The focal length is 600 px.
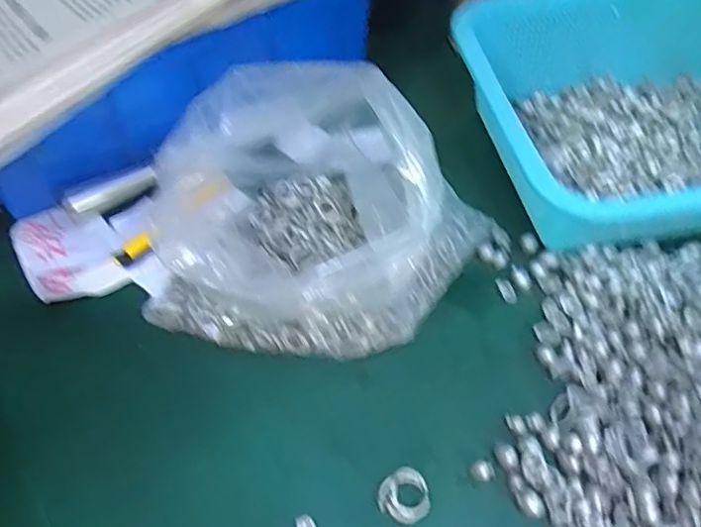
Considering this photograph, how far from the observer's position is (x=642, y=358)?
307 millimetres

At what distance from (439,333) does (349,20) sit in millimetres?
221

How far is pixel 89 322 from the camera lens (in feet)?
1.082

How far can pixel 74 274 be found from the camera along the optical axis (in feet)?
1.149

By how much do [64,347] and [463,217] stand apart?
236 mm

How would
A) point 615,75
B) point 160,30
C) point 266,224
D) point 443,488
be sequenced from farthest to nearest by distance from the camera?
point 615,75, point 266,224, point 160,30, point 443,488

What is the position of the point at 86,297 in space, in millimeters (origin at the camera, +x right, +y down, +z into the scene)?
(-150, 19, 342)

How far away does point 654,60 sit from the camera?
43.2 centimetres

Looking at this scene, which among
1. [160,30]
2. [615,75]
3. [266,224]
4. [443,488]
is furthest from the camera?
[615,75]

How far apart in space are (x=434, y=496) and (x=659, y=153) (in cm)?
27.4

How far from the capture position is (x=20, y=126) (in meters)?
0.283

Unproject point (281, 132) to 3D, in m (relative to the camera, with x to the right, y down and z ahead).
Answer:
(-0.041, -0.078, 0.357)

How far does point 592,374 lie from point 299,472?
158 mm

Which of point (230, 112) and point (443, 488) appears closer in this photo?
point (443, 488)

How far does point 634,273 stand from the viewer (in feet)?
1.096

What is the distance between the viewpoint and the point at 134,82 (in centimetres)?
34.9

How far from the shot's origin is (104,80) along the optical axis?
0.303 m

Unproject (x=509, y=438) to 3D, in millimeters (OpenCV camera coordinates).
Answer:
(78, 86, 296)

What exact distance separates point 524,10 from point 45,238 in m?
0.333

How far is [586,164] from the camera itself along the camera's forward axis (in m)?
0.389

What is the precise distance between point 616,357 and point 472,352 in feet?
0.240

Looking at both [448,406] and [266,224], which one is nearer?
[448,406]

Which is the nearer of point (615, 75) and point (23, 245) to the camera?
point (23, 245)
